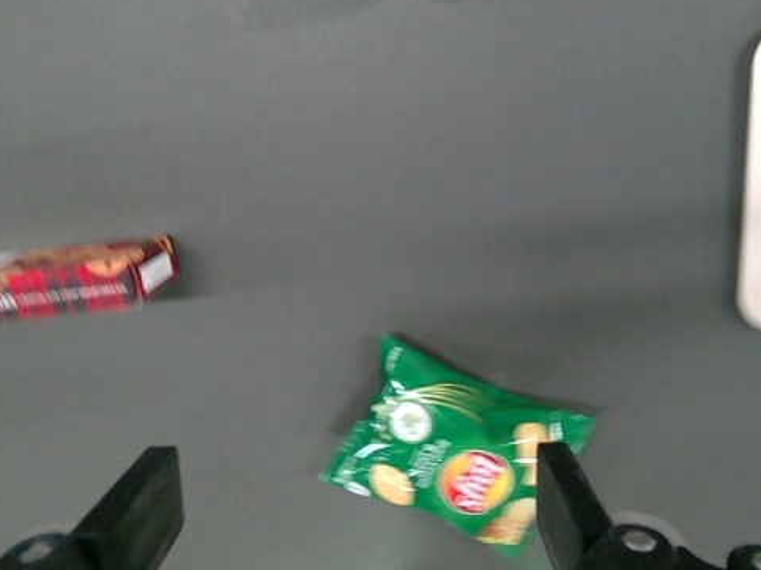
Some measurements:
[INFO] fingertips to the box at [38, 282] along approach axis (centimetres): 32.8
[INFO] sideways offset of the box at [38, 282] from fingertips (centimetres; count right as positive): -27.6
